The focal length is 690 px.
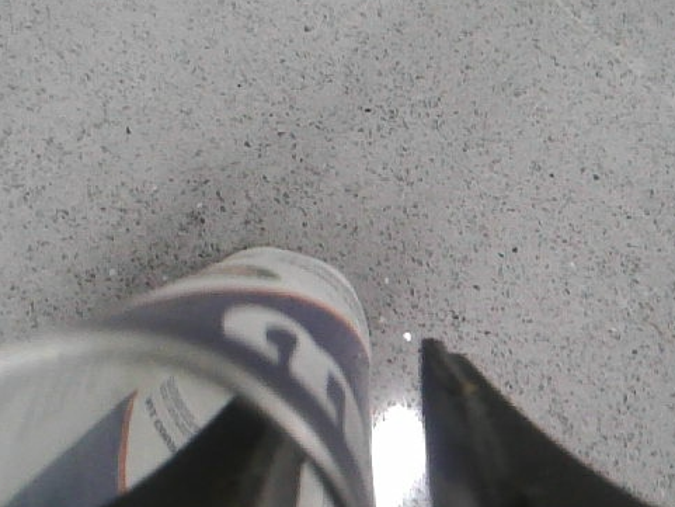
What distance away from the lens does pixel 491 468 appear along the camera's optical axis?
87mm

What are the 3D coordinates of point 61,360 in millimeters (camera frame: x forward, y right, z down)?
(265, -104, 40)

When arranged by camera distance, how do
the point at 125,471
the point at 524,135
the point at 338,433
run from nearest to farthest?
the point at 338,433, the point at 125,471, the point at 524,135

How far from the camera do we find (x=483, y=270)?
0.31m

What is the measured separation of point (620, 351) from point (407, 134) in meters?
0.14

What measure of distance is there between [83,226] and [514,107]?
0.671ft

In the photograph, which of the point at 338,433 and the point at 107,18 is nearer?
the point at 338,433

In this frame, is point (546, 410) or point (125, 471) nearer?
point (125, 471)

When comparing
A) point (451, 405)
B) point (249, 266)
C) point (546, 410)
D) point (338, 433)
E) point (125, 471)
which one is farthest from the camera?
point (546, 410)

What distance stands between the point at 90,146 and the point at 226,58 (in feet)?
0.24

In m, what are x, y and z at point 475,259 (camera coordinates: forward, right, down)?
(0.315, 0.063, 0.003)

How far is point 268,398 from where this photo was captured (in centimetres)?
13.2

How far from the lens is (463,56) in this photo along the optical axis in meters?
0.34

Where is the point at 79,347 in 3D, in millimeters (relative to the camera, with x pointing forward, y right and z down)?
(264, -97, 35)

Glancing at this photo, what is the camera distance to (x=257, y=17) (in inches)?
12.71

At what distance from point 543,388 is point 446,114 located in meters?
0.13

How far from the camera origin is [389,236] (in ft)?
1.02

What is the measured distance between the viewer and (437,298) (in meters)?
0.31

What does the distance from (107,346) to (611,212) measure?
0.766ft

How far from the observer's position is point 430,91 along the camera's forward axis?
0.33m

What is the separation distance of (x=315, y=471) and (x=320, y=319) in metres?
0.08

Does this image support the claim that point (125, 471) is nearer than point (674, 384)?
Yes

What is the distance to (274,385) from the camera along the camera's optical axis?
0.503ft
